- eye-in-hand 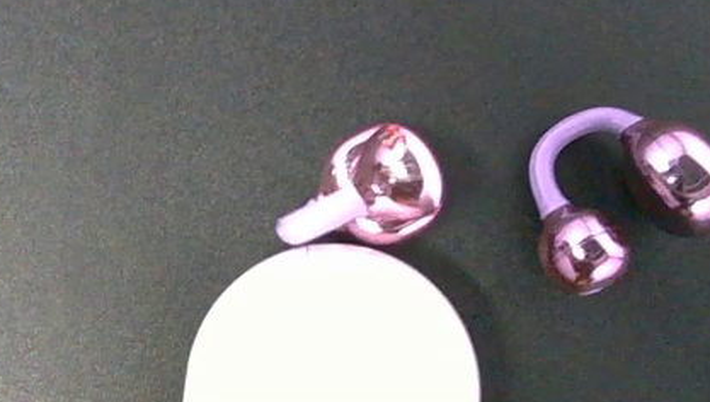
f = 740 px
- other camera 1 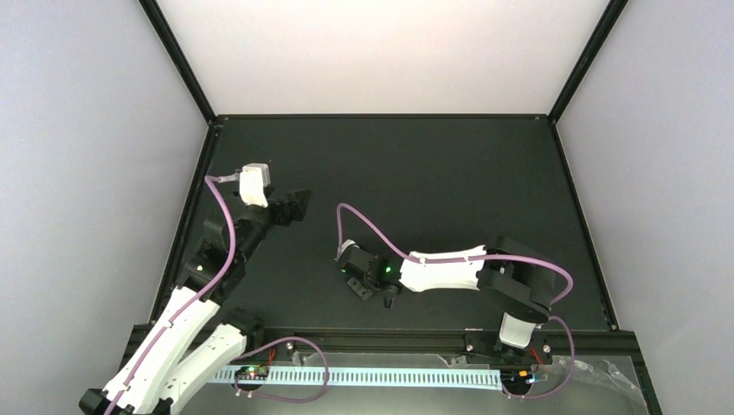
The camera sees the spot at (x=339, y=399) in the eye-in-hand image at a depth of 96 millimeters.
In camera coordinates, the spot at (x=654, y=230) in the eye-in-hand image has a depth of 123 millimeters.
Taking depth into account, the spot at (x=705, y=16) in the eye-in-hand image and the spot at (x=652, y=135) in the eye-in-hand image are 29 millimeters apart.
